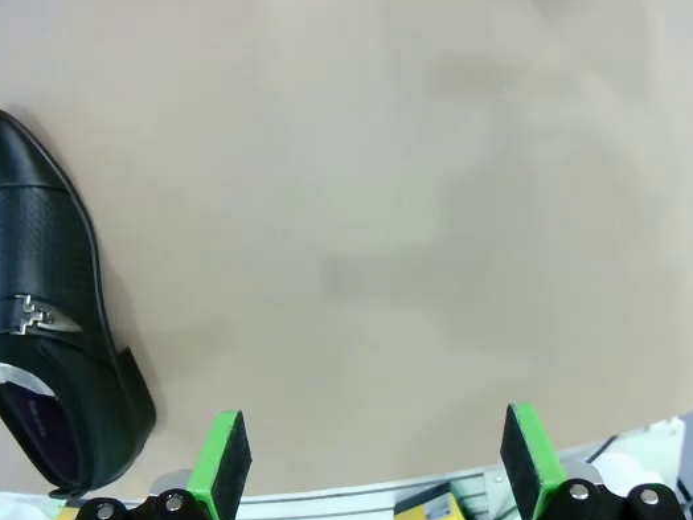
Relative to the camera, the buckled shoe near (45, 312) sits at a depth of 24.9 centimeters.
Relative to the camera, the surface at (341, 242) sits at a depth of 28.3 centimeters.
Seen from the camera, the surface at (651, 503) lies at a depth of 7.5 centimeters.
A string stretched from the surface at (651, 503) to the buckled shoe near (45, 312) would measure 30.1 centimeters.
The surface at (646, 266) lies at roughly 26.6 centimeters from the camera.
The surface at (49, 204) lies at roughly 26.6 centimeters from the camera.
